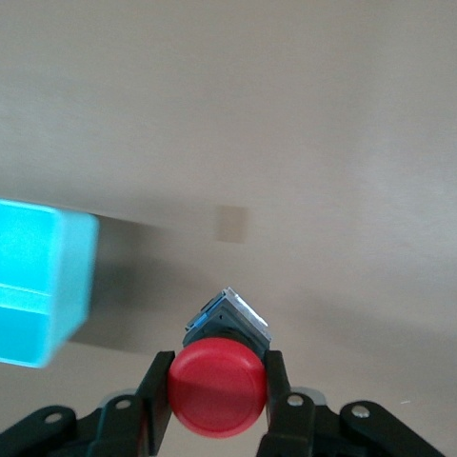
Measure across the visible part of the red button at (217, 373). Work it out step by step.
Physical size ≈ 3.7 cm
Edge pixels: (217, 338), (217, 437)
Size in pixels = 437 - 338 = 99 px
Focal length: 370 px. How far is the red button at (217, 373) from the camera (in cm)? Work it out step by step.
Distance from the camera = focal length × physical size / size in pixels = 370 × 3.7 / 99 = 13.8 cm
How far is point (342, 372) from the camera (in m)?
0.310
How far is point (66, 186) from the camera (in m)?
0.304
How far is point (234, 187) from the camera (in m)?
0.299
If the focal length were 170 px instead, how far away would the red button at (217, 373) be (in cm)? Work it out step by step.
Distance from the camera = focal length × physical size / size in pixels = 170 × 3.7 / 99 = 6.4 cm
